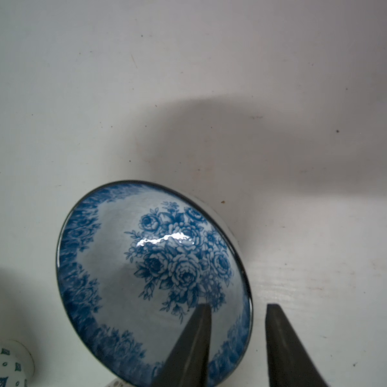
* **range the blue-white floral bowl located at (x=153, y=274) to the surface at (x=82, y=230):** 5.9 cm
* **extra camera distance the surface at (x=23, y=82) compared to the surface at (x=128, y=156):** 2.7 cm
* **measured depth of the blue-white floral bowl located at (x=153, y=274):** 17.3 cm
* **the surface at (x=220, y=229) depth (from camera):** 9.4 cm
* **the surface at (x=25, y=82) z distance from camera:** 20.2 cm
